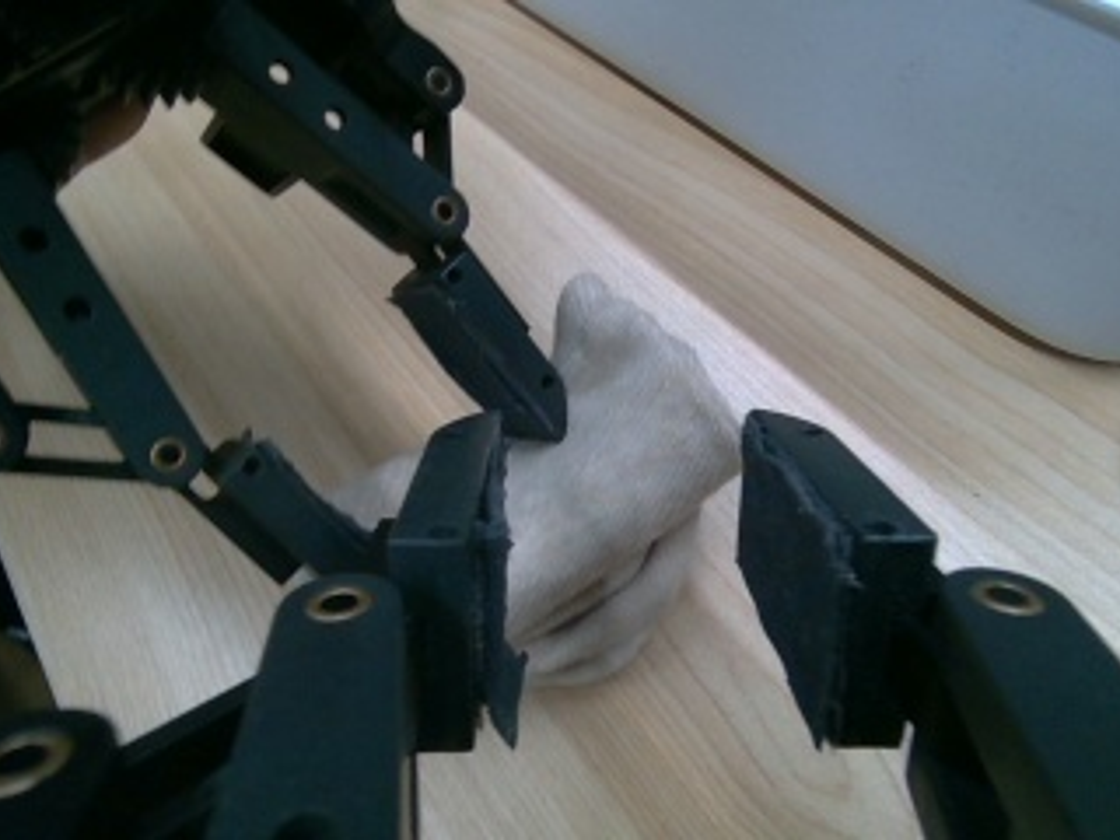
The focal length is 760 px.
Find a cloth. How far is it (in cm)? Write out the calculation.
Position in the image: (607, 488)
Edge pixels: (549, 682), (665, 333)
Apparent size = sqrt((665 - 549)^2 + (682 - 333)^2) = 368 px
Actual size ≈ 6.9 cm
Distance = focal length * actual size / apparent size = 760 * 6.9 / 368 = 14.2 cm
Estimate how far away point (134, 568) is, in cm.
17.7
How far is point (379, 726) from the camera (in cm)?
5.2
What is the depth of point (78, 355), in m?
0.10
